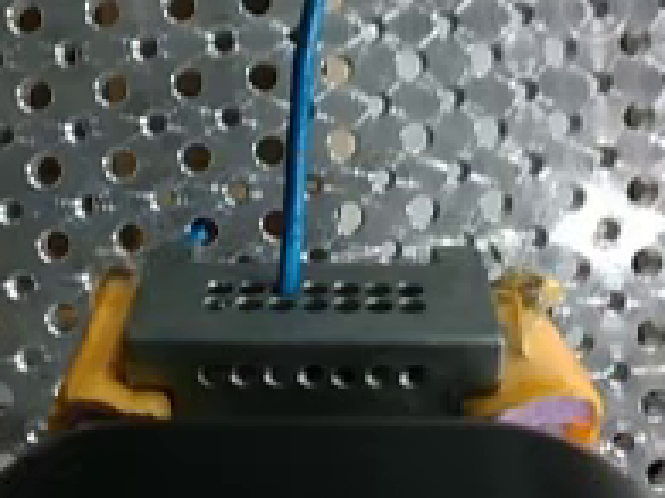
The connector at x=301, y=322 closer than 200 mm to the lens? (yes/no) yes
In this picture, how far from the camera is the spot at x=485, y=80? The distance between the lens and the spot at x=485, y=80 is 282 mm.
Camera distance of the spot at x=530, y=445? The camera sees the spot at x=530, y=445 at a depth of 88 mm.
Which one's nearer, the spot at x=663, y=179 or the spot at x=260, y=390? In the comparison between the spot at x=663, y=179 and the spot at x=260, y=390, the closer to the camera is the spot at x=260, y=390.
